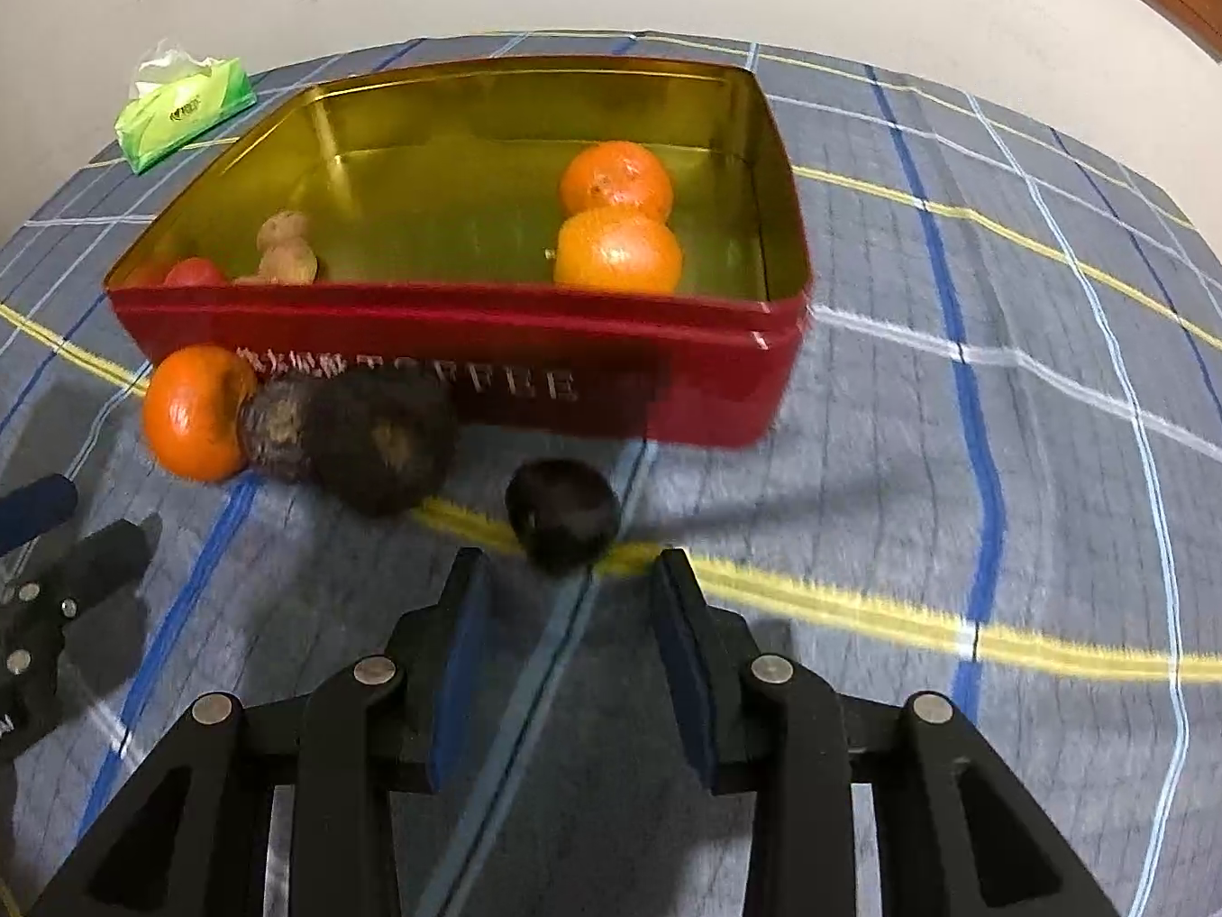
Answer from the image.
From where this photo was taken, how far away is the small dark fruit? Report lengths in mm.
Approximately 119 mm.
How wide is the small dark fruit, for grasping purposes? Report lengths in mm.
Approximately 24 mm.
